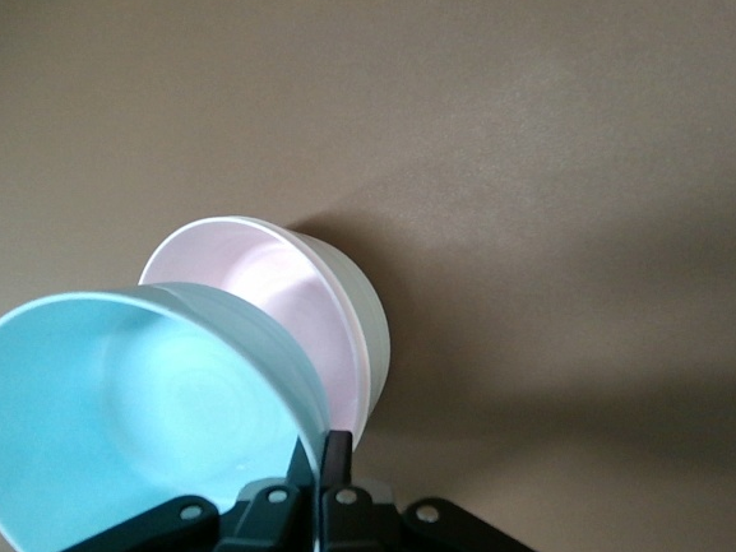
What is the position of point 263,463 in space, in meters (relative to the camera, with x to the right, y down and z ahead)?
(-0.040, 0.071, 0.184)

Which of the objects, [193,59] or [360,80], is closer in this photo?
[360,80]

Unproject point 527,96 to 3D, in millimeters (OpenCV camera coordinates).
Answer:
(61, -68, 189)

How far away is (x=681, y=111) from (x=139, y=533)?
20.1 centimetres

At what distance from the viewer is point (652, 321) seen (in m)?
0.180

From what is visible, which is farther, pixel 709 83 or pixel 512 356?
pixel 512 356

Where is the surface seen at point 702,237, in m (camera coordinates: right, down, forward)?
(0.115, -0.013, 0.170)

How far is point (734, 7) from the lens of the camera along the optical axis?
0.158m

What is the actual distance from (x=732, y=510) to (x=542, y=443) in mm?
66

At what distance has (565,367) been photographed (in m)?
0.195

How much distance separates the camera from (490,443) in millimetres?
214

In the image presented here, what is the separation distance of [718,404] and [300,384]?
0.483ft

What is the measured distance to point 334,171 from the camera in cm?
23.0

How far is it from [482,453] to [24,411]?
0.579ft

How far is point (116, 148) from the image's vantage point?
29.4cm

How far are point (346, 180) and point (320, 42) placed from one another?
0.063 m

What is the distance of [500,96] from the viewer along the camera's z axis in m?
0.193

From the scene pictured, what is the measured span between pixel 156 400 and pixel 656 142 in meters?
0.203

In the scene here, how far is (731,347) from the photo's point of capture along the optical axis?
170 mm

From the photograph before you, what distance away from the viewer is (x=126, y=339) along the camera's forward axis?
17.6 centimetres

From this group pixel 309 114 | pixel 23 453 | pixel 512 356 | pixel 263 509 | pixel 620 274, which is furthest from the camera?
pixel 309 114

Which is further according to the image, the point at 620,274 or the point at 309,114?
the point at 309,114

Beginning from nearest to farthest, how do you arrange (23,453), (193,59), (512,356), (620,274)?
(23,453) < (620,274) < (512,356) < (193,59)
